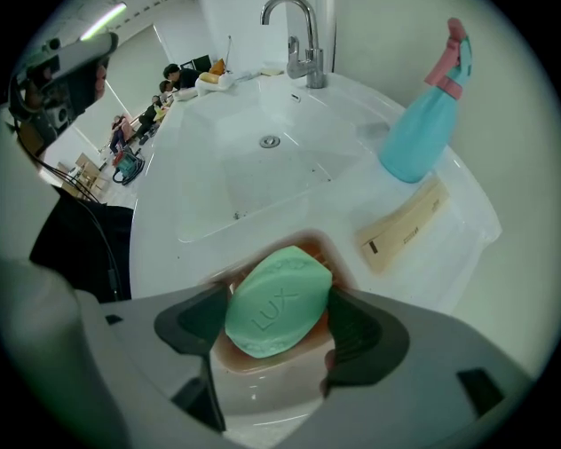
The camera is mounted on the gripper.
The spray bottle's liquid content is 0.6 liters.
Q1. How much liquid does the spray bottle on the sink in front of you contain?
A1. 0.6 liters

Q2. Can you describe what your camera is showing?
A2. A gripper is at a green bar of soap over a brownish dish on a white sink, with a faucet, a blue spray bottle and a long beige box nearby, and people in the room behind.

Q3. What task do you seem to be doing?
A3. I seem to be picking up a bar of soap from its dish or placing it there, beside a sink.

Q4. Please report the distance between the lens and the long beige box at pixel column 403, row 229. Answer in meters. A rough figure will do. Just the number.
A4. 0.11

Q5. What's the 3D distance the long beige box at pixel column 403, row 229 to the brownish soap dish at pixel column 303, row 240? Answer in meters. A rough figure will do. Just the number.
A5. 0.11

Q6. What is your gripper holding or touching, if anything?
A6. It has a light green bar of soap between its fingers.

